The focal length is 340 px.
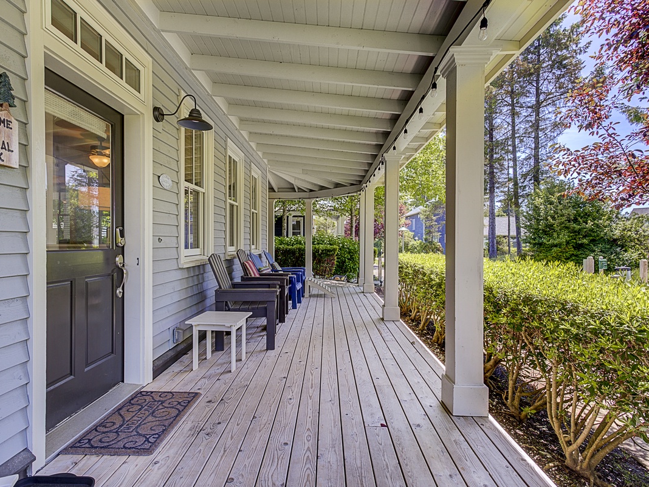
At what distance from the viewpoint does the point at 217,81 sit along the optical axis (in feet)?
12.6

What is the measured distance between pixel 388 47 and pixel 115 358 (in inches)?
124

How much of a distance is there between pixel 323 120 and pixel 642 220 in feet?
29.6

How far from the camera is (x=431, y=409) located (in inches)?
93.0

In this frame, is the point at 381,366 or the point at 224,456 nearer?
the point at 224,456

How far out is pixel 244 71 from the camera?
328cm

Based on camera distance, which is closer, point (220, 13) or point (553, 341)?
point (553, 341)

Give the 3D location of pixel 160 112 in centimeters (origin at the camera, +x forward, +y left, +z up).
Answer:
(279, 136, 108)

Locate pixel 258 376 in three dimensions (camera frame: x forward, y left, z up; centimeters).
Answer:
(288, 56, -112)

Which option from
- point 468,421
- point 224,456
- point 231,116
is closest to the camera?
point 224,456

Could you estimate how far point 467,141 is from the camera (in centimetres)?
230

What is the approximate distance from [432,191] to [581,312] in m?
9.24

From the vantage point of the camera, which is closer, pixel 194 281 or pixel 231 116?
pixel 194 281

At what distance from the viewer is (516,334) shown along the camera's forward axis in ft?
7.92

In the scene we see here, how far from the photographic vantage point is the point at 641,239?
10.1 m

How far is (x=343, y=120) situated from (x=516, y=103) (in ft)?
46.1

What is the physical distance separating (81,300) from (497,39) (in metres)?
3.19

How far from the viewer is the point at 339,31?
2.70 metres

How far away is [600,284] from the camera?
7.52 feet

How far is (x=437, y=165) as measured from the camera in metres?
10.7

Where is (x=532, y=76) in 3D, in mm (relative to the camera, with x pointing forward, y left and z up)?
(14681, -8691, 7005)

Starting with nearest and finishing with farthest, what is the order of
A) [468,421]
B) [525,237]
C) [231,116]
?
[468,421]
[231,116]
[525,237]

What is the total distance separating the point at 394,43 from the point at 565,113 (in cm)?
366
